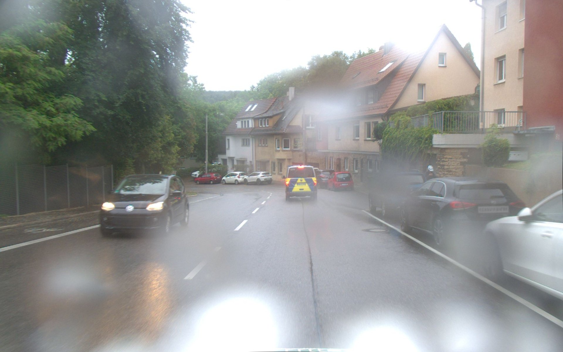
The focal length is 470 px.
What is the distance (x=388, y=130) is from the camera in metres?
31.7

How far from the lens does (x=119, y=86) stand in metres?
20.1

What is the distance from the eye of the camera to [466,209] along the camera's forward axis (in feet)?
30.8

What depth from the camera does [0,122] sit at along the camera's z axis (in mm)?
13916

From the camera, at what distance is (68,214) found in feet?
54.7

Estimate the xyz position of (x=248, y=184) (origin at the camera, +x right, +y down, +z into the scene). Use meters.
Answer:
(-4.65, 1.38, 58.48)

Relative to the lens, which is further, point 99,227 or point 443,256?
point 99,227

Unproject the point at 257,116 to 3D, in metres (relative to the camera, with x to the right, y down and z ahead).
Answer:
(-3.96, -7.36, 64.72)

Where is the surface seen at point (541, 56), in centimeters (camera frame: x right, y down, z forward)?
(1086, -475, 2016)

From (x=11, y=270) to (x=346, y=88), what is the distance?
4161cm

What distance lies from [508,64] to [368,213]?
539 inches

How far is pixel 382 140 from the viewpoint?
3250cm

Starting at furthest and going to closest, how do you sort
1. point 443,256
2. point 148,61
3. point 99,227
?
1. point 148,61
2. point 99,227
3. point 443,256

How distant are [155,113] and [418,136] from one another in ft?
41.5

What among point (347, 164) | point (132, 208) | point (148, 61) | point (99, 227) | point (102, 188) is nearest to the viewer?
point (132, 208)

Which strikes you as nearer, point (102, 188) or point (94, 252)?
point (94, 252)

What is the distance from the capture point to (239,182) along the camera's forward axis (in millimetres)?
60603

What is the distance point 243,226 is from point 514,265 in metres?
8.89

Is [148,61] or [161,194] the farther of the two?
[148,61]

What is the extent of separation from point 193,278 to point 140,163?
21.4 metres

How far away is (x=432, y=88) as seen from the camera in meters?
37.7

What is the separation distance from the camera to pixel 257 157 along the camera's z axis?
2558 inches

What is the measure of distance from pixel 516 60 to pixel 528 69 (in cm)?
426
